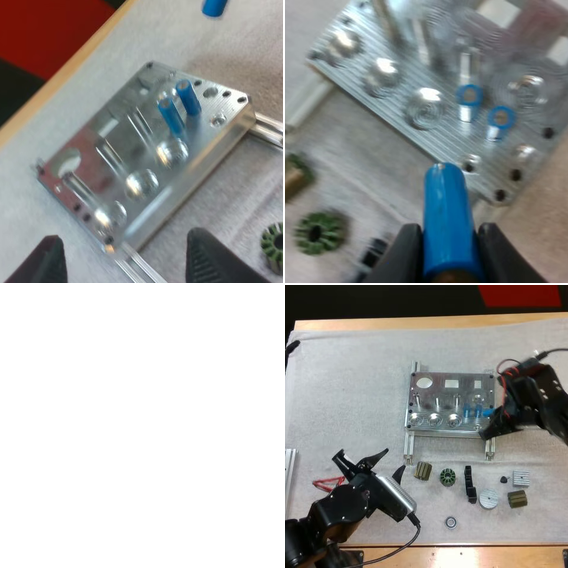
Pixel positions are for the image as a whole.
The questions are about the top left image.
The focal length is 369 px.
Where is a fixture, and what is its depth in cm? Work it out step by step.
Location: (153, 167)
Opposite edges: (91, 233), (239, 91)
Apparent span = √((239 - 91)² + (233 - 91)²) = 205 px
Actual span ≈ 23.3 cm
Distance = focal length · actual span / apparent span = 369 · 23.3 / 205 = 41.9 cm
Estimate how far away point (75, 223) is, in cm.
48.5
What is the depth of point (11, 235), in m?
0.520
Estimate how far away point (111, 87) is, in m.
0.623
